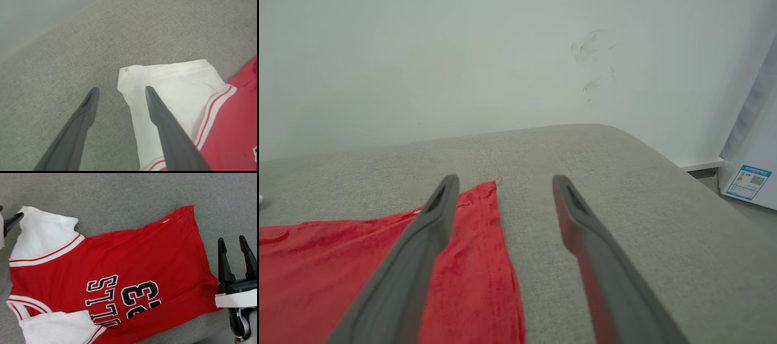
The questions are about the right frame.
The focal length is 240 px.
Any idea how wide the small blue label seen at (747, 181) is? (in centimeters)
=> About 8 centimeters
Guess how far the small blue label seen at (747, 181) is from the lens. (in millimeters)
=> About 670 millimeters
